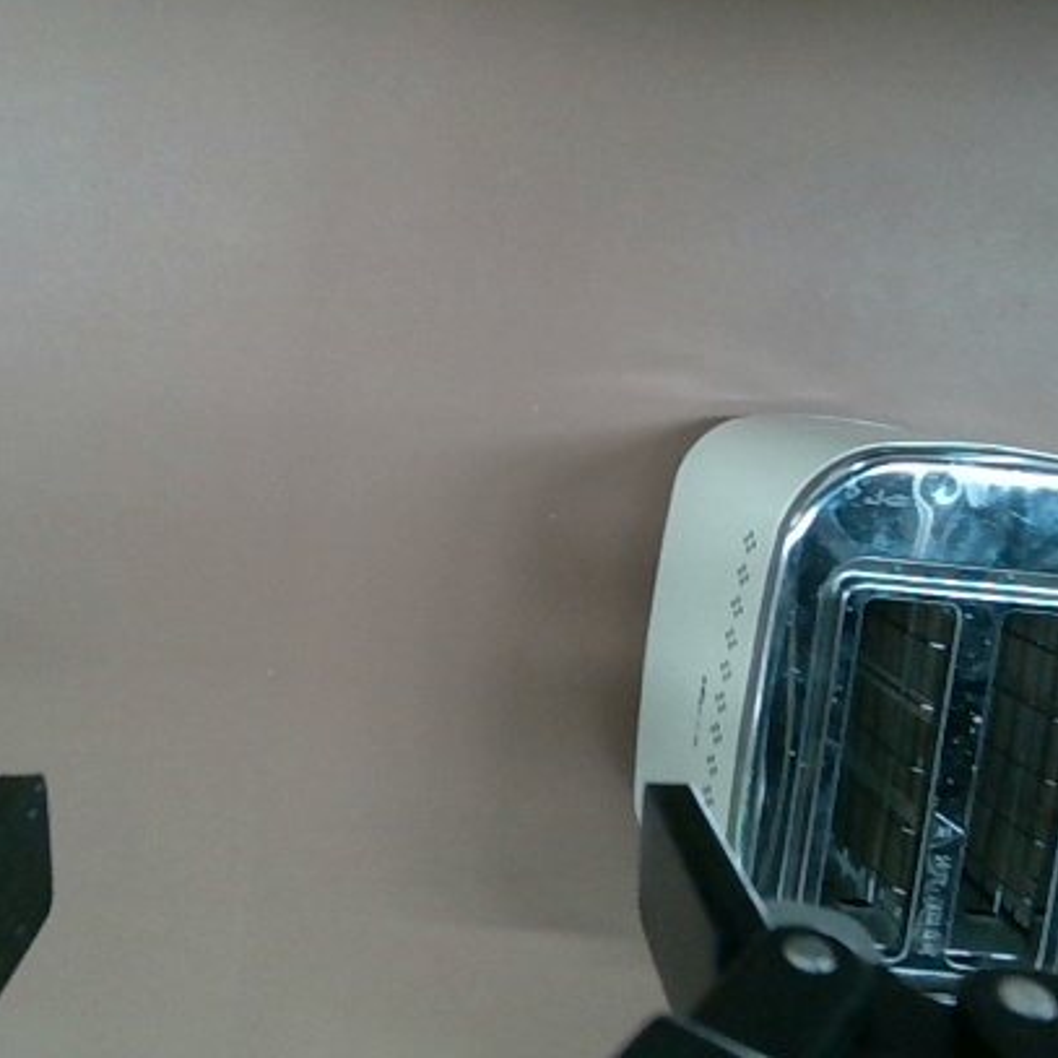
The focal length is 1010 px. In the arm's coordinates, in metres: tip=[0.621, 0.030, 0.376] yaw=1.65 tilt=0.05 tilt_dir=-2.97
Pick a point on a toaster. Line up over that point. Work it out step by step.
Toaster: at (908, 648)
Spot straight below the gripper: (396, 501)
Offset right in the picture ~ 0.200 m
Offset up in the picture ~ -0.040 m
Picture right, in the arm's axes = (cos(yaw), sin(yaw)) = (cos(1.65), sin(1.65)) = (-0.079, 0.997)
Picture up, in the arm's axes = (-sin(yaw), cos(yaw)) = (-0.997, -0.079)
Move = offset right * picture right + offset up * picture up = 0.200 * (-0.079, 0.997) + (-0.040) * (-0.997, -0.079) = (0.024, 0.203) m
Target = tip + move = (0.621, 0.030) + (0.024, 0.203) = (0.645, 0.233) m
Distance to move = sqrt(0.024**2 + 0.203**2) = 0.204 m
Lined up to begin with (within 0.02 m)? 0.204 >= 0.02, so no
